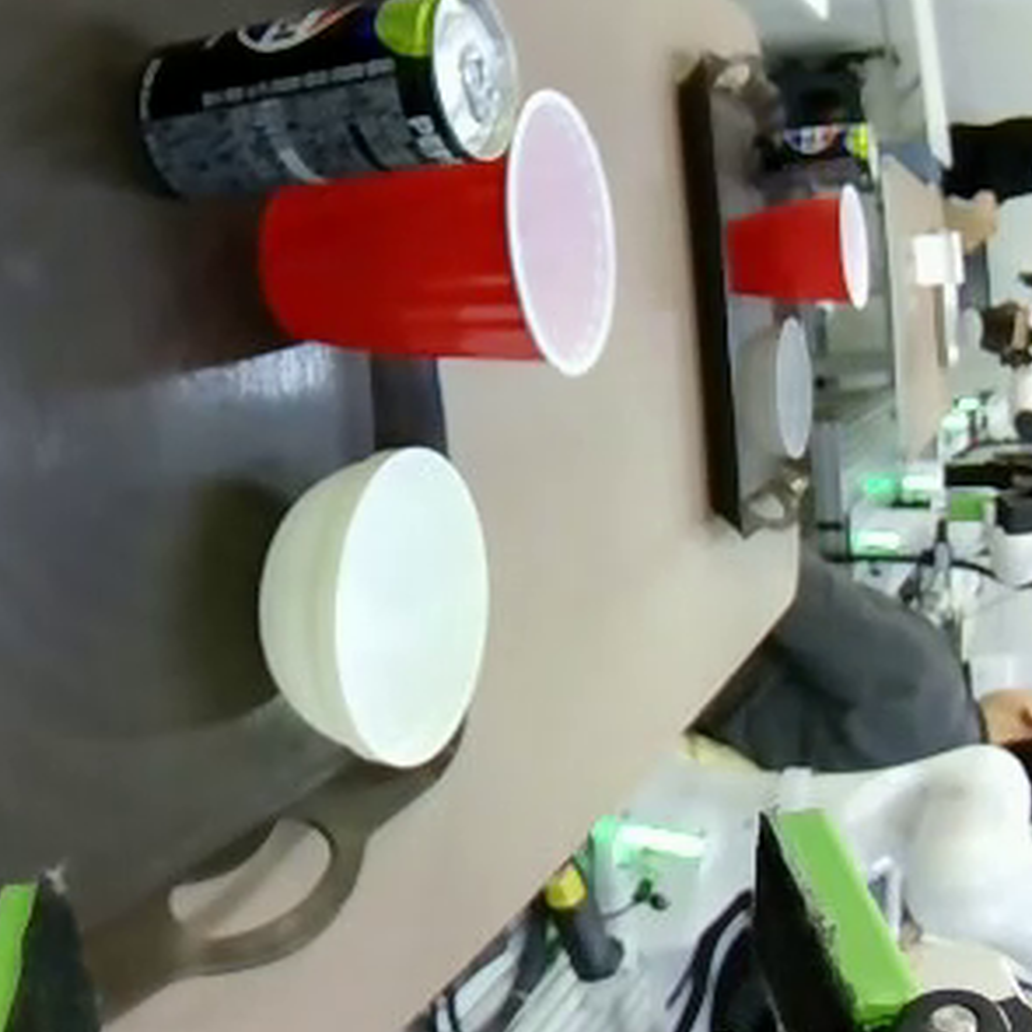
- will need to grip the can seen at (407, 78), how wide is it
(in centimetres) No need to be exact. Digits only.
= 5
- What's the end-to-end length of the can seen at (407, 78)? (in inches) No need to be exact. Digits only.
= 5
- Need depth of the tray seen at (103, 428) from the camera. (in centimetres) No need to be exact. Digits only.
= 40
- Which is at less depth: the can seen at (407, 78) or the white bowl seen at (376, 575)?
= can
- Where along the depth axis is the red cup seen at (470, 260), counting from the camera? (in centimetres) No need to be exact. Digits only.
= 40
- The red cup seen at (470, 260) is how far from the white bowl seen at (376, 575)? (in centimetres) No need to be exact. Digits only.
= 11
